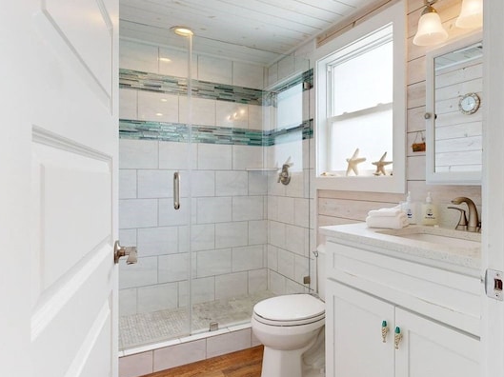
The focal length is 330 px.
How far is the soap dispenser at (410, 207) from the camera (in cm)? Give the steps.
Edges: (406, 194), (415, 223)
Physical size ≈ 15.4 cm
Size in pixels = √((415 - 406)² + (223 - 194)²) = 30 px
Distance from the camera = focal length × physical size / size in pixels = 330 × 15.4 / 30 = 169.4 cm
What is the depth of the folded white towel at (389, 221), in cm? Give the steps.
Edges: (366, 223), (407, 221)
Physical size ≈ 19.9 cm
Size in pixels = √((407 - 366)² + (223 - 221)²) = 41 px
Distance from the camera = focal length × physical size / size in pixels = 330 × 19.9 / 41 = 160.2 cm
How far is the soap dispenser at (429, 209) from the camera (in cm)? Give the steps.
Edges: (429, 192), (429, 225)
Physical size ≈ 16.4 cm
Size in pixels = 225 - 192 = 33 px
Distance from the camera = focal length × physical size / size in pixels = 330 × 16.4 / 33 = 164.0 cm
